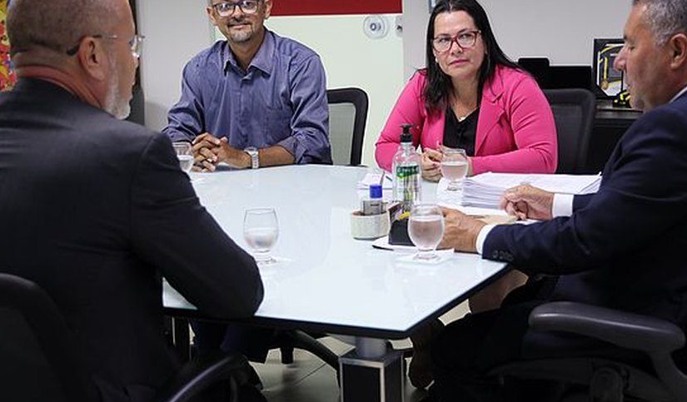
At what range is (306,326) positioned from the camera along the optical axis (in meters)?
1.71

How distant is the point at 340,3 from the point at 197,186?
2.95m

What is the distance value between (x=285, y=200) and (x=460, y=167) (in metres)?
0.49

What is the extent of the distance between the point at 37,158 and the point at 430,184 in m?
1.52

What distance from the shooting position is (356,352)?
181 centimetres

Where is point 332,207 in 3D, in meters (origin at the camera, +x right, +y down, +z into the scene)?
(-0.03, 0.02, 2.60)

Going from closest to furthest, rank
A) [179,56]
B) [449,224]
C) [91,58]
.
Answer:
[91,58] → [449,224] → [179,56]

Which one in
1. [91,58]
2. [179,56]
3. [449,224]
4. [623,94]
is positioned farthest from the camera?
[179,56]

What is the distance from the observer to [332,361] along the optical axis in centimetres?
318

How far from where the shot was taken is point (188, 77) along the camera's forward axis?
11.6 feet

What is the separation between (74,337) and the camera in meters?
1.48

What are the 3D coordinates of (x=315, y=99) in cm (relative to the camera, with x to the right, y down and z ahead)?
(-10, -35, 340)

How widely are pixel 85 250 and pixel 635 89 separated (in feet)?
3.81

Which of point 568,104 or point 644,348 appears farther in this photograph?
point 568,104

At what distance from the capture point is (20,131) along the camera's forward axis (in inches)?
62.4

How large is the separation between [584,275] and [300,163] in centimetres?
151

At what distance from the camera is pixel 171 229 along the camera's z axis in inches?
62.0

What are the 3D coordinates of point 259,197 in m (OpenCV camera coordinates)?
(-0.24, -0.01, 2.76)

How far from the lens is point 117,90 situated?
70.4 inches

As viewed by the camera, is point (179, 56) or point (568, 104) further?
point (179, 56)

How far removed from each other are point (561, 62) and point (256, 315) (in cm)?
318

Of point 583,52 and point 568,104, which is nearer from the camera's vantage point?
point 568,104

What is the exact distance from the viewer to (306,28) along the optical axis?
18.9 ft
